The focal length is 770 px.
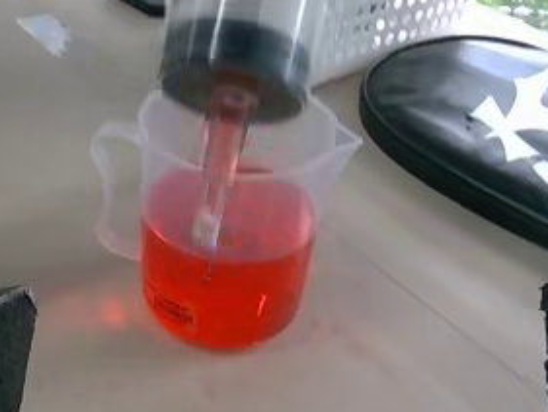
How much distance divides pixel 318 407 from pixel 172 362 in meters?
0.07

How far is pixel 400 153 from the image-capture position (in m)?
0.50

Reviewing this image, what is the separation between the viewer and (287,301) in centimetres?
36.2

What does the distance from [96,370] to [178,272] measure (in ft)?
0.19

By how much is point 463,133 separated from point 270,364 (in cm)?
21.8

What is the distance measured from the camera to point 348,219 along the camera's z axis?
454 millimetres

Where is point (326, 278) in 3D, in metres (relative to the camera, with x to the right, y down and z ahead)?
(0.028, 0.039, 0.410)

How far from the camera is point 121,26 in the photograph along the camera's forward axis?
63.1 centimetres

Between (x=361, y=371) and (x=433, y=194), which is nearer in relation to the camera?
(x=361, y=371)

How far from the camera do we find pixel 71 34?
0.61m

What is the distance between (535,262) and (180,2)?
0.901 ft

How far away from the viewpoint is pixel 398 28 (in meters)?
0.61

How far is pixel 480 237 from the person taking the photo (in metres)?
0.45

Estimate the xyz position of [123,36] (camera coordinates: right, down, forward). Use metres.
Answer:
(-0.120, -0.134, 0.619)

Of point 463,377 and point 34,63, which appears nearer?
point 463,377

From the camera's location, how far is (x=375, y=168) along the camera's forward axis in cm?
50.2

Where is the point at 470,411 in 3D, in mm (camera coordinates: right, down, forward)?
(88, 92, 344)

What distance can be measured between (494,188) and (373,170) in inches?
3.00

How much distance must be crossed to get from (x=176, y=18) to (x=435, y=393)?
207mm

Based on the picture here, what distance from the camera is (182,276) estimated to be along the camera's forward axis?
344mm

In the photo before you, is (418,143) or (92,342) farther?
(418,143)
